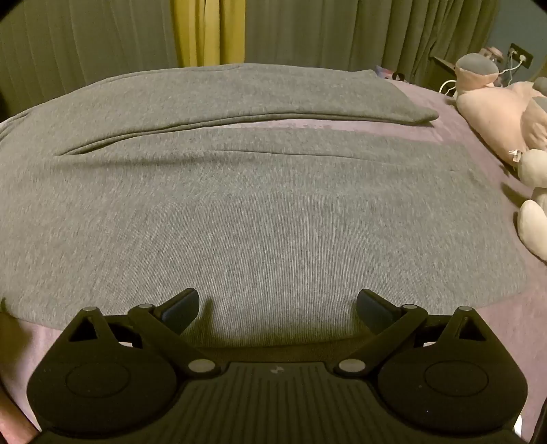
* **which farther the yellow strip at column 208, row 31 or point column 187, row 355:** The yellow strip at column 208, row 31
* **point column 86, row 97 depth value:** 12.1 in
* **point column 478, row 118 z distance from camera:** 12.8 in
